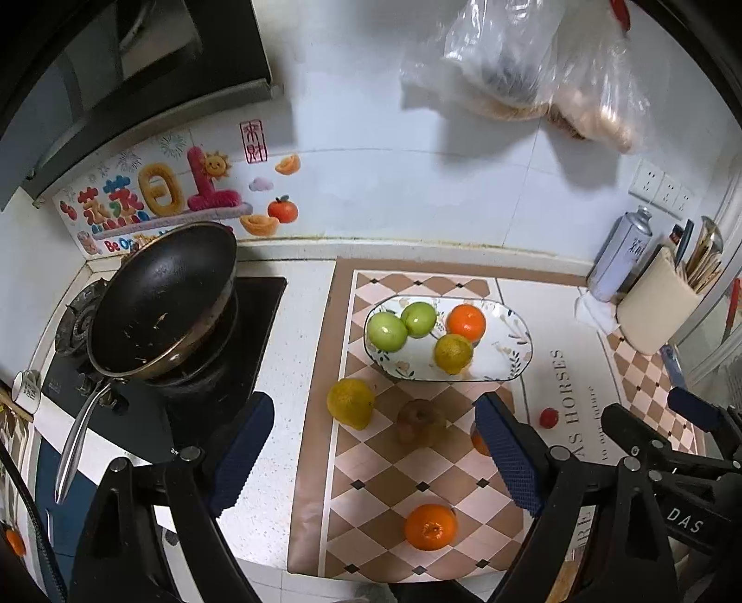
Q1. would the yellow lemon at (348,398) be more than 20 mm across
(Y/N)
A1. Y

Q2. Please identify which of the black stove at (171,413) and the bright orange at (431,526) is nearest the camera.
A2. bright orange

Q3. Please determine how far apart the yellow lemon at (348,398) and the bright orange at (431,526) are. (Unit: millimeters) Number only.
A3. 185

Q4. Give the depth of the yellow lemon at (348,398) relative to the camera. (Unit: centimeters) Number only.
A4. 34

